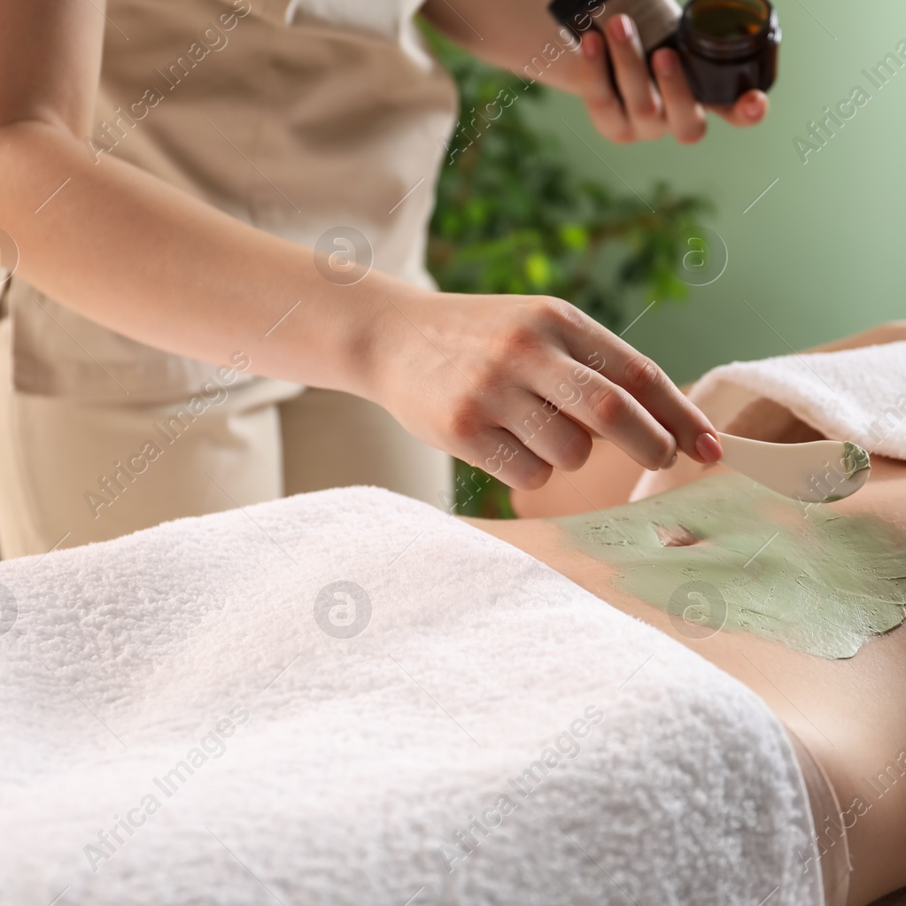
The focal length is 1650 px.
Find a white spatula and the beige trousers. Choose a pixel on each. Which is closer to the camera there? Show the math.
White spatula: pixel (801, 466), depth ≈ 90.6 cm
Beige trousers: pixel (171, 456), depth ≈ 120.6 cm
Depths: 90.6 < 120.6
Closer: white spatula
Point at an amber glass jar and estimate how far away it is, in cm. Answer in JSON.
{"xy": [728, 43], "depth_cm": 119.3}
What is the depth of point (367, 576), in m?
0.870
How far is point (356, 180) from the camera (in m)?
1.251
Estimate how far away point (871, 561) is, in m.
0.958
